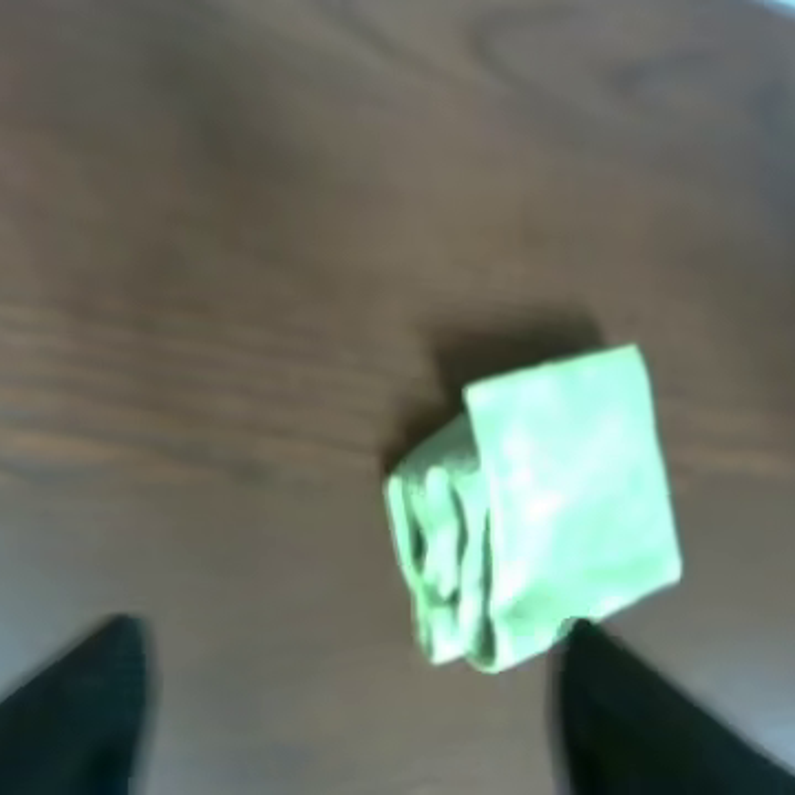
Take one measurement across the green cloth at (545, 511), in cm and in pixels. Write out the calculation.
Actual size ≈ 14.1 cm
Edge pixels: (395, 548), (666, 482)
Apparent size = √((666 - 395)² + (548 - 482)²) = 279 px
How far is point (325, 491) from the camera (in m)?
0.326
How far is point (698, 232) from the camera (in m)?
0.452
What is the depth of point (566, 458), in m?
0.324
